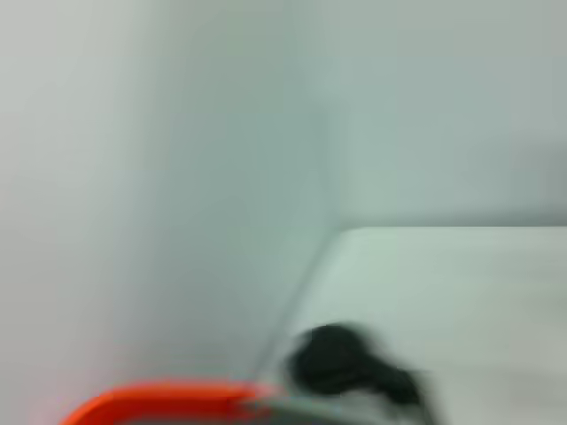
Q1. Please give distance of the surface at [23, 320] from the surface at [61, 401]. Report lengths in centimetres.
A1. ~6.2 centimetres

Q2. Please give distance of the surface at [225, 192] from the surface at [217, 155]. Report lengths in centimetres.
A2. ~3.9 centimetres

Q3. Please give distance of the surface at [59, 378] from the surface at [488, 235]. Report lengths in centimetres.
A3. ~61.1 centimetres

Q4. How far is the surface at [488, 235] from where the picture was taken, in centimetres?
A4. I'd estimate 77.0 centimetres.

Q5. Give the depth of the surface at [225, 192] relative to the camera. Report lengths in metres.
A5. Around 0.543 metres.

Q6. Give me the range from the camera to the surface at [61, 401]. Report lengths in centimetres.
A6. It's about 35.5 centimetres away.

